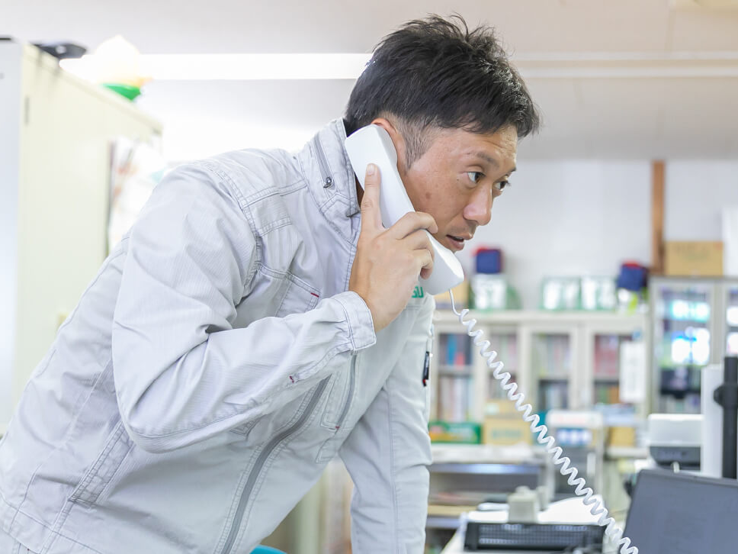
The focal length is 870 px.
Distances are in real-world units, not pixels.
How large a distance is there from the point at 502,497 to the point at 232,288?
277 centimetres

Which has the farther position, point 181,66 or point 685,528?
point 181,66

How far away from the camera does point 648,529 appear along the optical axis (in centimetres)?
155

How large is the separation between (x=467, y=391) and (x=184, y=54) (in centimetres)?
380

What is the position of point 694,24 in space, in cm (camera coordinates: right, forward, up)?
(162, 427, 126)

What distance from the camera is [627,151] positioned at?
7285 millimetres

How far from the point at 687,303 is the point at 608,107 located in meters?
2.12

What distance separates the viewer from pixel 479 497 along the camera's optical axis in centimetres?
516

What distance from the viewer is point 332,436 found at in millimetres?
1217

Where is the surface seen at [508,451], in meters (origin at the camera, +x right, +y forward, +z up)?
(0.99, 6.09, -1.23)

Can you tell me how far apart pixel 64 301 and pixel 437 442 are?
15.2 feet

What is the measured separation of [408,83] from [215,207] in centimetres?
32

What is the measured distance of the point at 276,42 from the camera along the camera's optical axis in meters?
4.77

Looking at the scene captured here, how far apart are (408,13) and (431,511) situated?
111 inches

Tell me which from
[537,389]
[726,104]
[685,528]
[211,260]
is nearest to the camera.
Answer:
[211,260]

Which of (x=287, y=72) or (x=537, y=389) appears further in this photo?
(x=537, y=389)

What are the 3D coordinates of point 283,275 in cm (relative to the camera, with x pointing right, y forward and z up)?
(-10, 106, 0)

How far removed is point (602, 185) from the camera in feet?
25.2

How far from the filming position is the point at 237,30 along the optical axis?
15.1 ft

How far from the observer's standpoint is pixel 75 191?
267 cm

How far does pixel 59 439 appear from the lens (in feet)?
3.48

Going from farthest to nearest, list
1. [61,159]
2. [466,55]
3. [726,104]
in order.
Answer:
[726,104], [61,159], [466,55]

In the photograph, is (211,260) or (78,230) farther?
(78,230)
